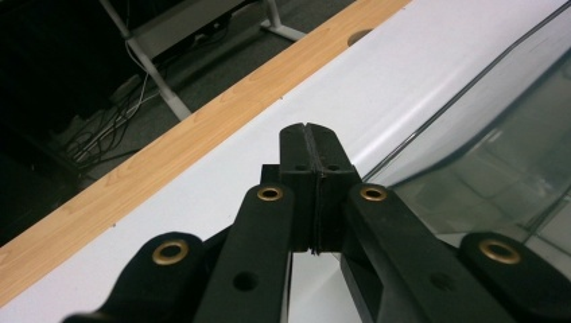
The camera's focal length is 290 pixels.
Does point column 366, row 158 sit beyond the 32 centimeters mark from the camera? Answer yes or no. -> no
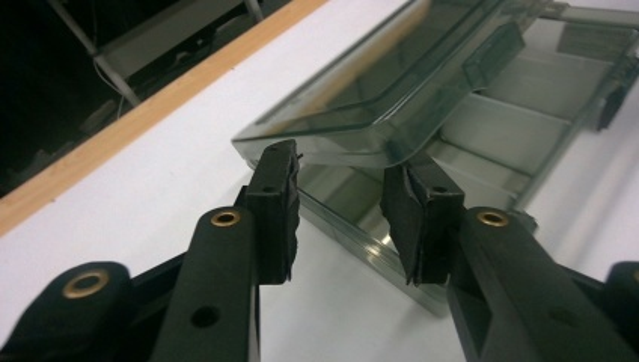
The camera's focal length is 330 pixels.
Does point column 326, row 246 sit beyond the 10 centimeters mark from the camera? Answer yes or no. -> yes
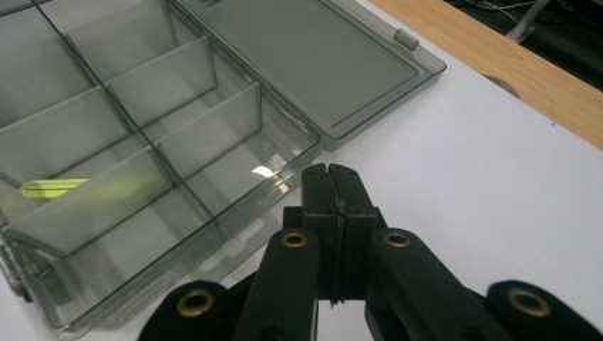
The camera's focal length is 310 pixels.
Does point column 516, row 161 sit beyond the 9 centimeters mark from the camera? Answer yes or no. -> yes
